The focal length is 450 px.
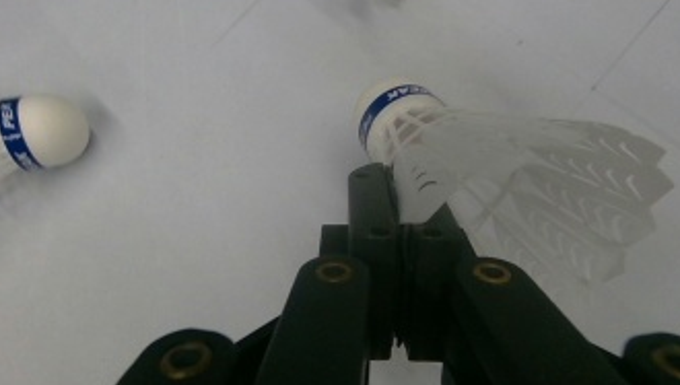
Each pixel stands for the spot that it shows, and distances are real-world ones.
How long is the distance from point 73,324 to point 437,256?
0.137 m

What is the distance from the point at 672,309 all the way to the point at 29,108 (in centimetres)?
21.5

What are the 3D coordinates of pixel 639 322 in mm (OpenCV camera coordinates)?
(91, 40, 133)

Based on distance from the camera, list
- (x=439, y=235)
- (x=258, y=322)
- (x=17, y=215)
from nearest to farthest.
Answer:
(x=439, y=235) < (x=258, y=322) < (x=17, y=215)

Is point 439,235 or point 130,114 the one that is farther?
point 130,114

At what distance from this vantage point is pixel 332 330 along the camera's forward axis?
0.061 metres

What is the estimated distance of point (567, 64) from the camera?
0.155m

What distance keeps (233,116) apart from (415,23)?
0.076 m

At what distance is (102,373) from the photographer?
5.93 inches

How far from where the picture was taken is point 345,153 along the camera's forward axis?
0.158 meters

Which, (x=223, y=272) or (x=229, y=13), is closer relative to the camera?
(x=223, y=272)

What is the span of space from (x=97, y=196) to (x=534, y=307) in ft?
0.511

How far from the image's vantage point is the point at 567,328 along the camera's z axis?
0.195ft

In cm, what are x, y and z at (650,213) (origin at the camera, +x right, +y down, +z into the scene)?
(9.1, 0.6, 12.9)

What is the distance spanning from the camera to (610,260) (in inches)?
4.94

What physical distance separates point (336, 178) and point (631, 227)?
0.090m

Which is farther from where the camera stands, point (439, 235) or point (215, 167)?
point (215, 167)

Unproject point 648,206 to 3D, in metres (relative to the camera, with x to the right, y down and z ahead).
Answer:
(0.089, 0.004, 0.126)

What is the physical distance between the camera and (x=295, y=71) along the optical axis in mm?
168

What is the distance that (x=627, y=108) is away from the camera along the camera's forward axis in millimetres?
149

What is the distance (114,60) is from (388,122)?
12.3 centimetres

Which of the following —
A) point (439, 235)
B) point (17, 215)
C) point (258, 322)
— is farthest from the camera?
point (17, 215)

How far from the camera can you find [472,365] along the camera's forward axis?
0.224 feet
